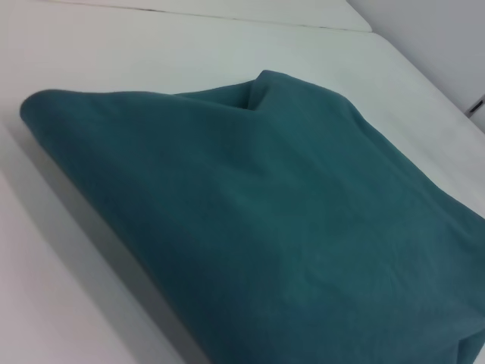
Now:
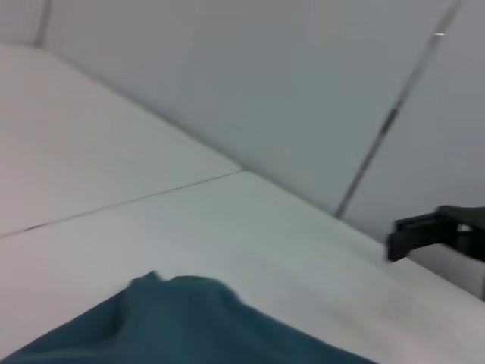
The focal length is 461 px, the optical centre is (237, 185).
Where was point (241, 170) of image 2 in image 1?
[369, 31]
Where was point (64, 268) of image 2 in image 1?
[171, 64]
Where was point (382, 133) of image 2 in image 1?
out of view
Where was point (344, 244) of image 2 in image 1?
[469, 144]
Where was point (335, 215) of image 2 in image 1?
[463, 112]
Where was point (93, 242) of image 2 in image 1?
[204, 48]
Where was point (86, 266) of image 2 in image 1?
[194, 70]
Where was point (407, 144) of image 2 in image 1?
out of view
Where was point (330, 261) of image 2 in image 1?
[452, 156]
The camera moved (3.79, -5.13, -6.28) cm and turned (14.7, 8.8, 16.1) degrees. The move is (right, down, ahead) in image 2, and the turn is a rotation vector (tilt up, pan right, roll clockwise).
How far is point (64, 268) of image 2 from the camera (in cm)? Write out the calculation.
Same point in image 1: (171, 64)
Lens distortion: small
With the camera's turn undone = (171, 64) rotated by (-14.7, -8.8, -16.1) degrees = (85, 214)
Parallax in y = 214 - 268 = -54 px
Pixels from centre = 214 - 185 = 29 px
Depth = (focal length × move down - pixels from centre × move ahead) / parallax = (461 × (-5.13) - 29 × (-6.28)) / (-54) = (-2364.93 - (-182.12)) / (-54) = -2182.81 / (-54) = 40.4 cm
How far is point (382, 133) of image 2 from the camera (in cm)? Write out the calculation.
Same point in image 1: out of view, so can't triangulate
Estimated depth ≈ 76.4 cm
